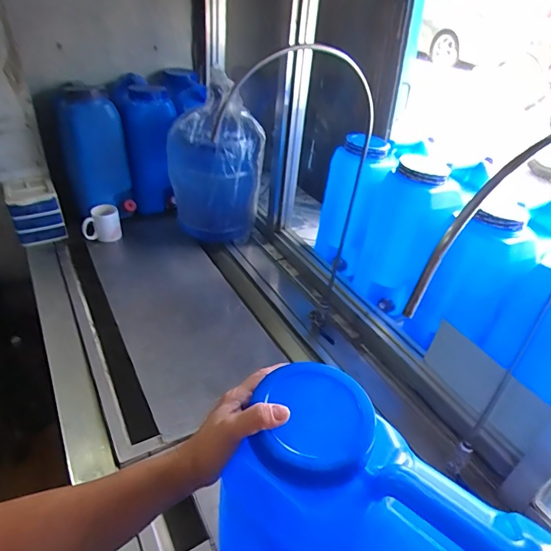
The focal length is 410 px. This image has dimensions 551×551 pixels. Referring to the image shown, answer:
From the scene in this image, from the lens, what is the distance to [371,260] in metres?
1.20

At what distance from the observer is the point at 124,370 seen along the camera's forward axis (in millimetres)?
1036

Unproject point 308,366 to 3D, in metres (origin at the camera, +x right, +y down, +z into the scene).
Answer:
(0.034, 0.094, 0.428)

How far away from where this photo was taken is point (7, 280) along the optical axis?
154.0 centimetres

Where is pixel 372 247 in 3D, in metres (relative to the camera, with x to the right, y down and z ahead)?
(0.278, -0.081, 1.194)

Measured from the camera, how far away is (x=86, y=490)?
369 mm

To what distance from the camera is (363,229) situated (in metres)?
1.21

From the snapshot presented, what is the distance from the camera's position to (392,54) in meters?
1.34

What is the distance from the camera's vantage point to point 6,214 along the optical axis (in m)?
1.35

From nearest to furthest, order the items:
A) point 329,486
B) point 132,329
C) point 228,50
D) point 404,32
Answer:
point 329,486, point 132,329, point 404,32, point 228,50

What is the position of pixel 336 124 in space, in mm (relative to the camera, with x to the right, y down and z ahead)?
(256, -635, 1750)

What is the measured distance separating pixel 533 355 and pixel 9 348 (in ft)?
5.08

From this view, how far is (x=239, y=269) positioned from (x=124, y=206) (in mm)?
492

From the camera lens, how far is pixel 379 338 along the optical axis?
1105mm

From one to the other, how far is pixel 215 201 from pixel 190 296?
366 millimetres

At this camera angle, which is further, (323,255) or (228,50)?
(228,50)

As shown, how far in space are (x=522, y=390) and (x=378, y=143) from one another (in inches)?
28.41

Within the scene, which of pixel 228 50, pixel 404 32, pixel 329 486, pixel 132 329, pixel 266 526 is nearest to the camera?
pixel 329 486

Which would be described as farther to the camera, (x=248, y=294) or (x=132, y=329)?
(x=248, y=294)

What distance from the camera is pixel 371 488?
1.199ft

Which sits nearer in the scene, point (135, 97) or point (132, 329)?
point (132, 329)

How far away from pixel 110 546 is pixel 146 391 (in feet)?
1.94

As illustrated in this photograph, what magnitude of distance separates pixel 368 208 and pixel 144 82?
0.88 meters
